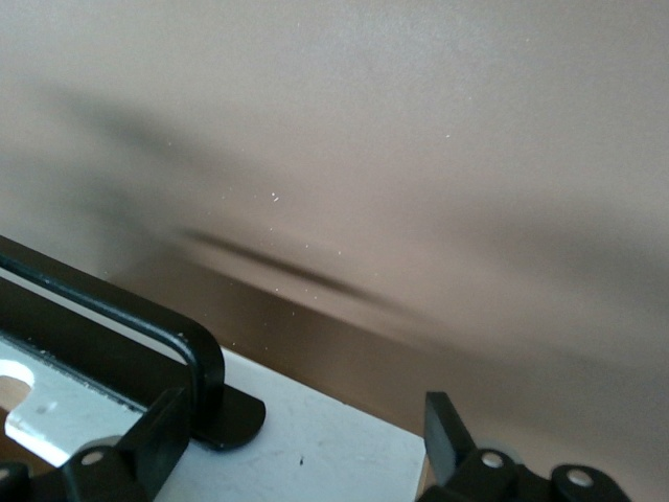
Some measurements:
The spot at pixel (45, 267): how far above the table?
15.0 cm.
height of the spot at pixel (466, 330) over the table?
0.0 cm.
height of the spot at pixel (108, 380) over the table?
15.7 cm.
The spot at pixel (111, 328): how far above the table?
13.8 cm.
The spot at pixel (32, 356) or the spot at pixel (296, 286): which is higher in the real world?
The spot at pixel (32, 356).
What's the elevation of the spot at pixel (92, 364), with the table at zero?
15.5 cm.
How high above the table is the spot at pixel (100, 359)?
15.2 cm.
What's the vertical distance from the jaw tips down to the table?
12.3 cm.
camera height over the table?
25.0 cm.
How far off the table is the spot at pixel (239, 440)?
15.1 cm.
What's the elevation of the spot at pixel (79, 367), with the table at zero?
15.8 cm.
